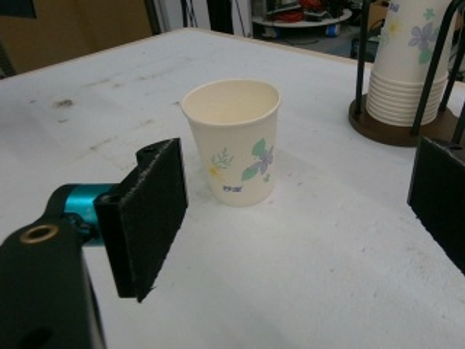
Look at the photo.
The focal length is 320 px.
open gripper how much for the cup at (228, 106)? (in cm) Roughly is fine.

5 cm or so.

